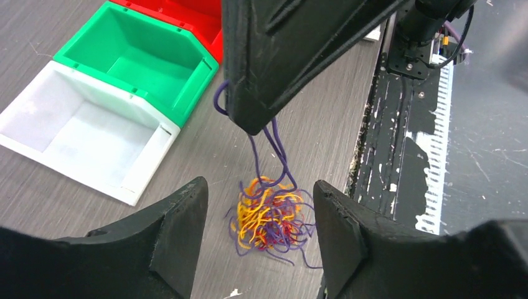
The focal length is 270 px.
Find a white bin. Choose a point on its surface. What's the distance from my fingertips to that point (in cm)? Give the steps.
Where the fingertips would meet: at (259, 183), depth ≈ 14.9 cm
White bin: at (78, 124), depth ≈ 40.2 cm
Ahead = object depth − fingertip depth = 40.2 − 14.9 = 25.3 cm
Right of the fingertips ≈ -27.8 cm
Down from the fingertips ≈ -5.8 cm
Distance = √(ahead² + right² + down²) = √(25.3² + (-27.8)² + (-5.8)²) = 38.0 cm
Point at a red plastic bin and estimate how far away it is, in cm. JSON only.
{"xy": [195, 15], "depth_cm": 49.1}
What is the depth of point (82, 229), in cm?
35.0
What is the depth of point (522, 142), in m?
0.43
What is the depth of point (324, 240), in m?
0.12
